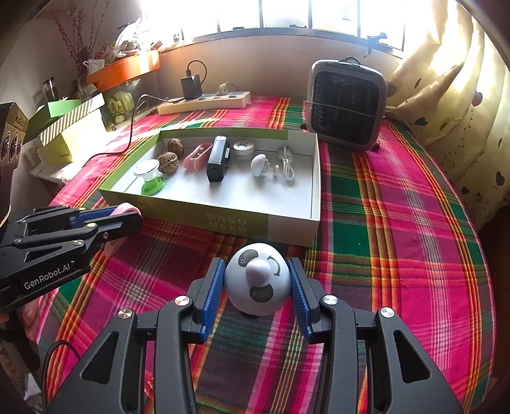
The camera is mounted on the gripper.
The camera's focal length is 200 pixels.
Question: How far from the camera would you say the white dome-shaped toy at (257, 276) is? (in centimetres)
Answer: 10.0 cm

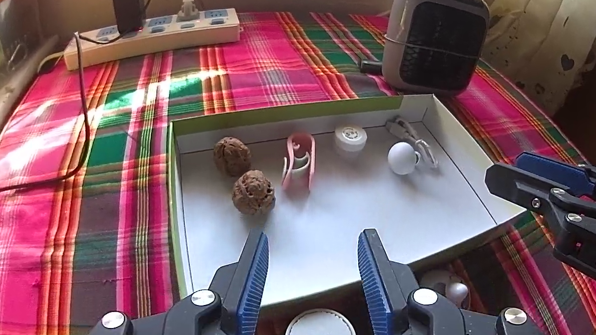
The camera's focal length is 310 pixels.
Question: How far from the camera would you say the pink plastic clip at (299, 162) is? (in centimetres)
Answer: 22.9 cm

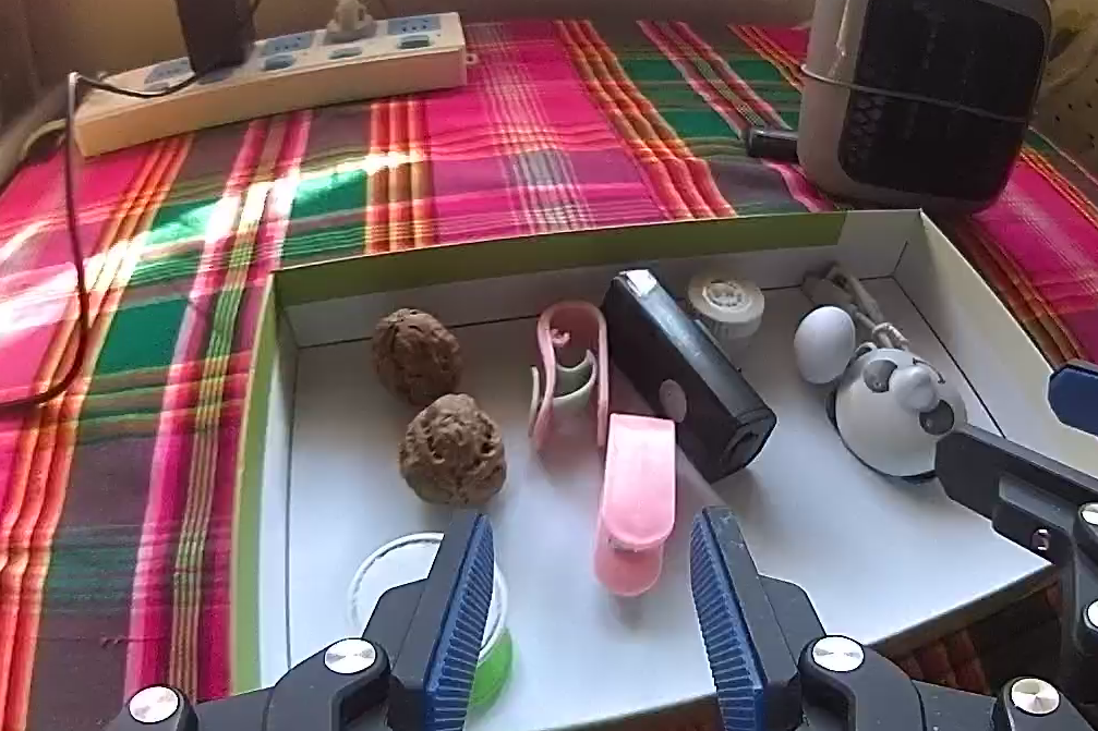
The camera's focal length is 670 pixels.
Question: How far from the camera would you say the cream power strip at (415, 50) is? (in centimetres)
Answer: 34.8 cm

